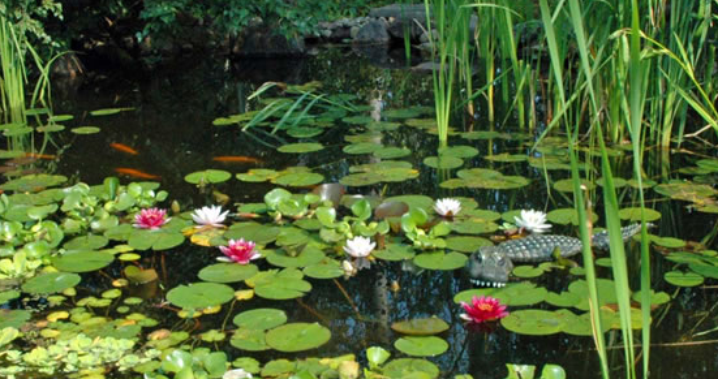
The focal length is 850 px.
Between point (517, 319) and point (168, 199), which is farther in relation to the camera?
point (168, 199)

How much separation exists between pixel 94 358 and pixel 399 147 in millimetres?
2413

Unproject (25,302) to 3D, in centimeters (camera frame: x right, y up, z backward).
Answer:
(-106, -36, -272)

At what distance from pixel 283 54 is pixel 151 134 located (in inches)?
127

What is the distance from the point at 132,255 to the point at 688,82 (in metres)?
2.75

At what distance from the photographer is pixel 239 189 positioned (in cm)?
385

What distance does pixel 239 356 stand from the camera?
2.36m

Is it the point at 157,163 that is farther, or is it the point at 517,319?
the point at 157,163

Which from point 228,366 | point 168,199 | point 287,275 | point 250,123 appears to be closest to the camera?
point 228,366

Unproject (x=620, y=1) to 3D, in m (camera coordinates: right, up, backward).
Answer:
(1.15, 0.83, -3.74)

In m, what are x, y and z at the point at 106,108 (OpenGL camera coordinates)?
(-1.67, 0.53, -5.70)

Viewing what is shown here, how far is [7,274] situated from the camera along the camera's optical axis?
2.86 meters

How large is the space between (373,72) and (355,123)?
2.10 metres

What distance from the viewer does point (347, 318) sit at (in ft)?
8.48

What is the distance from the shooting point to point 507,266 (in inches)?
109

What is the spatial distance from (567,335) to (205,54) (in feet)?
20.9

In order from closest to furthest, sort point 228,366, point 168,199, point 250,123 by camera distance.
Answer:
point 228,366 < point 168,199 < point 250,123

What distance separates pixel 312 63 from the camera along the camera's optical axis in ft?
24.5

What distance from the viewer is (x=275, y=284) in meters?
2.73

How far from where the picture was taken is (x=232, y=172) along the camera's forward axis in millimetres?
4136

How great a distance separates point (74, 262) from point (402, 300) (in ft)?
3.73

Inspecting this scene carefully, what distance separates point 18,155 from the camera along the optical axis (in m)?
4.40

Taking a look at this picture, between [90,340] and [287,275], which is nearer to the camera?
[90,340]
